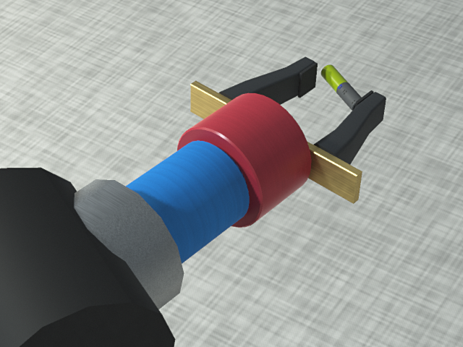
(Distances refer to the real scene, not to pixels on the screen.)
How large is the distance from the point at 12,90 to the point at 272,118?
2.134 ft

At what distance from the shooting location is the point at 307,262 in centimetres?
104.9

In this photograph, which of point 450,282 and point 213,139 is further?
point 450,282

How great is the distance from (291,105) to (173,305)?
11.98 inches

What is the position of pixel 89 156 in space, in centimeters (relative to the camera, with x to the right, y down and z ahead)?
(-14.8, -1.8, 117.2)

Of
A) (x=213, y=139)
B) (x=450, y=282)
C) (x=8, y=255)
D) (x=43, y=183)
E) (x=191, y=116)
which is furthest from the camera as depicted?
(x=191, y=116)

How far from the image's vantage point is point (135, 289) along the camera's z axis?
0.559 m

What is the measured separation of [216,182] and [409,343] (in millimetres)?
396

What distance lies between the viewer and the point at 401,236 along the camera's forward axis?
106.9cm

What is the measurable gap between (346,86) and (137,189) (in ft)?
0.611

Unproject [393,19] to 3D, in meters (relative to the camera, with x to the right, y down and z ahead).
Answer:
(0.192, -0.183, 1.331)

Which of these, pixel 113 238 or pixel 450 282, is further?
pixel 450 282

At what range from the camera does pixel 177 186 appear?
0.631 meters

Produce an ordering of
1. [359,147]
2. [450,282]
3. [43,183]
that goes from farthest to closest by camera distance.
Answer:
[450,282]
[359,147]
[43,183]

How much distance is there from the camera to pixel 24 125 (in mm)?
1213

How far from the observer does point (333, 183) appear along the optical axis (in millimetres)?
684

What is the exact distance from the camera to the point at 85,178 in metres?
1.147

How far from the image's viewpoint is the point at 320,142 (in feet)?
2.252

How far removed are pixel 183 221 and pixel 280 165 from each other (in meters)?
0.075

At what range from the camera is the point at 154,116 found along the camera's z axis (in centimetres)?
121.6

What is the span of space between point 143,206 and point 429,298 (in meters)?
0.476

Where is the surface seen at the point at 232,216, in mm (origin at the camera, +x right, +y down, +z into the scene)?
(1, 25, 655)
